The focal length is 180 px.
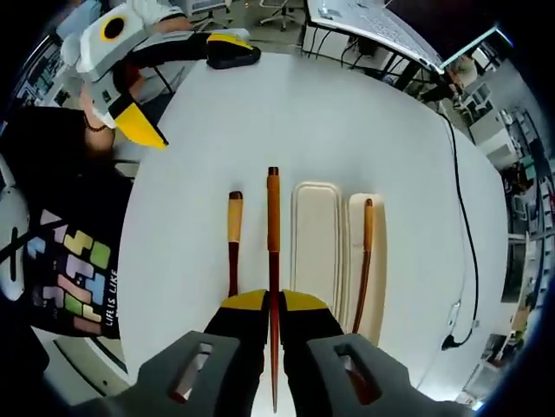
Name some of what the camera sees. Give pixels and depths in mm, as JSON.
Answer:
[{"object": "case", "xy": [336, 252], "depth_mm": 194}, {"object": "utensil", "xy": [273, 252], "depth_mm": 128}, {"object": "white table", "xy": [346, 113], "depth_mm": 239}]

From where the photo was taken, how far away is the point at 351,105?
24.4 centimetres

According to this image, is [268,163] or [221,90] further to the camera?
[221,90]

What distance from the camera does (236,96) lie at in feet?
0.765

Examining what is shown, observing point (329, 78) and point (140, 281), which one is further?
point (329, 78)

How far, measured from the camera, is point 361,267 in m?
0.191

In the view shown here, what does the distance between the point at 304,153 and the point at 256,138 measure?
6.4 centimetres

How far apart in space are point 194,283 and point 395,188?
28.6 centimetres

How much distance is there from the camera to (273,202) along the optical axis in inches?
5.23

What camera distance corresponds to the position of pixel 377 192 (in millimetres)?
215

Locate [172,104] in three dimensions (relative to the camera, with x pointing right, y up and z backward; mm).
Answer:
(-167, 168, -226)

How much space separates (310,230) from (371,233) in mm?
75

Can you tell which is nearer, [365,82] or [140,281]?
[140,281]

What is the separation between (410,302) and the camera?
0.187 m

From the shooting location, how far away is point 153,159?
0.205 meters

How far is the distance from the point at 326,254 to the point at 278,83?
0.857ft

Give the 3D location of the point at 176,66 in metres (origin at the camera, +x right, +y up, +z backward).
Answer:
(-0.683, 0.982, -0.836)

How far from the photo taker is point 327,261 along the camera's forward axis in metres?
0.193
